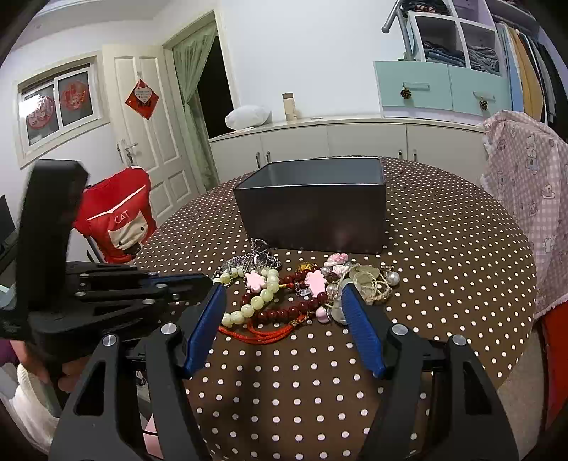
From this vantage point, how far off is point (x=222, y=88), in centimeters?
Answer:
185.3 centimeters.
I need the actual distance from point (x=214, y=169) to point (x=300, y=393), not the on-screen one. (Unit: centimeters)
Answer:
261.7 centimeters.
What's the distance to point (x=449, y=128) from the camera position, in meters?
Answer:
0.659 meters.
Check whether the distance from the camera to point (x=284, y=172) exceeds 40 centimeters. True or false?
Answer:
False.
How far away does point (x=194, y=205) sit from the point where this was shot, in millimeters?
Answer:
397 millimeters.
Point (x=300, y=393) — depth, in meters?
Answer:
0.099 meters.
